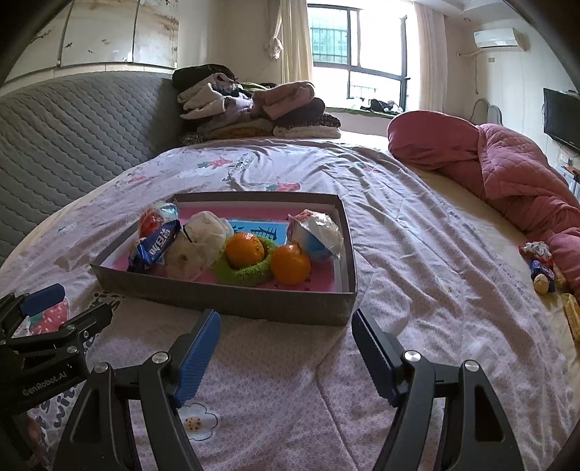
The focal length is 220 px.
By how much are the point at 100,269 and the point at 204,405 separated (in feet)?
0.650

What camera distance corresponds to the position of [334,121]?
1132 millimetres

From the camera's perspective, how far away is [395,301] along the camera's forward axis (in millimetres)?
195

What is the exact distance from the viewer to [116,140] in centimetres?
68.7

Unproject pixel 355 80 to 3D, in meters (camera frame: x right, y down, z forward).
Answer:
(1.029, -2.626, 2.504)

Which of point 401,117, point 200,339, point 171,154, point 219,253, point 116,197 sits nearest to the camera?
point 200,339

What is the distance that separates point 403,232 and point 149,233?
0.355 meters

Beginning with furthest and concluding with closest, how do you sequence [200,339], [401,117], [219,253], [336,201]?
[401,117] → [336,201] → [219,253] → [200,339]

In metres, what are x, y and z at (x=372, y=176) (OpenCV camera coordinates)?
(0.209, -0.192, 0.503)

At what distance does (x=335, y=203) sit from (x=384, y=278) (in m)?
0.168

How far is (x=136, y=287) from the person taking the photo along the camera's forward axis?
19.1cm

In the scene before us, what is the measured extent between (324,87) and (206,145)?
9.183 feet

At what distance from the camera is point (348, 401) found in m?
0.121

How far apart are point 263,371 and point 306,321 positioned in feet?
0.186

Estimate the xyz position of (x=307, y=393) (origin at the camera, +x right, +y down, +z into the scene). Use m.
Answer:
(0.013, 0.095, 0.129)

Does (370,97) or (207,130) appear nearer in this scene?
(207,130)

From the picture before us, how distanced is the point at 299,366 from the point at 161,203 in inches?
11.30

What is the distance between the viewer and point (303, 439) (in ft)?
0.336

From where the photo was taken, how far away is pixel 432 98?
1843 mm

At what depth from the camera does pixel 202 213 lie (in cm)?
23.3

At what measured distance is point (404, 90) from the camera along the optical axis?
240.1 centimetres

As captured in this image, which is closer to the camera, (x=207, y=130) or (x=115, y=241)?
(x=115, y=241)
